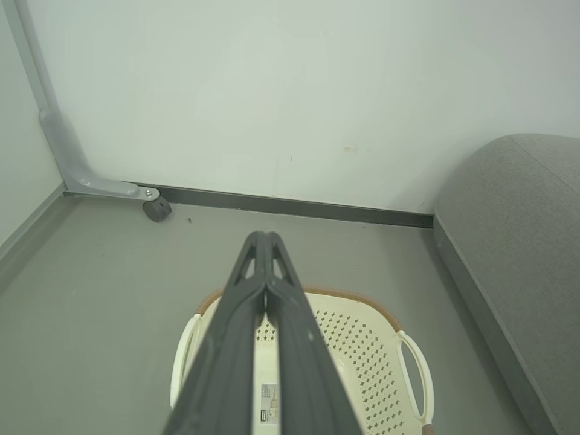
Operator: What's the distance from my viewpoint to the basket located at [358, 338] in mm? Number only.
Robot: 500
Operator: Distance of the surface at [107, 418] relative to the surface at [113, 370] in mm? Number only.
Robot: 74
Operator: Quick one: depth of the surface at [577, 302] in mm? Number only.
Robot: 415
